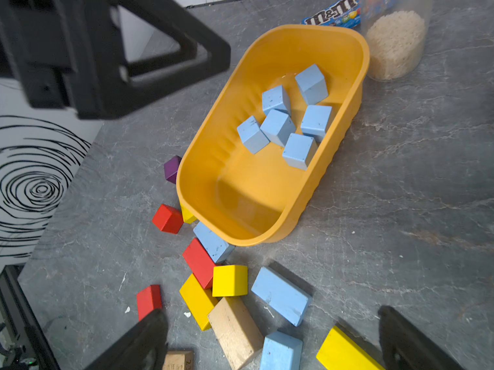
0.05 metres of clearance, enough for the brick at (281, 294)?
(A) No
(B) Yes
B
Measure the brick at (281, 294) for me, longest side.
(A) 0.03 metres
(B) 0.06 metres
B
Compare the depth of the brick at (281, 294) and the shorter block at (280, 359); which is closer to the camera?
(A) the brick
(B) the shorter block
B
